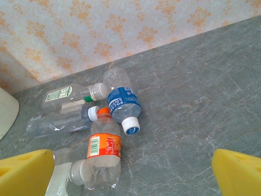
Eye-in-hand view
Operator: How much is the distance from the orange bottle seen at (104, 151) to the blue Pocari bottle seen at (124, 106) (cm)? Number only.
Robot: 9
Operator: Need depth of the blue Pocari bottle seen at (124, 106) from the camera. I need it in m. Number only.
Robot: 0.30
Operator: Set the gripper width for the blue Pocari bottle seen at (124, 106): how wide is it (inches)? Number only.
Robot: 2
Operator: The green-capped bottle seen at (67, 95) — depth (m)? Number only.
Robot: 0.38
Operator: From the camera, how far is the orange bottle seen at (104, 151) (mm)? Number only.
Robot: 260
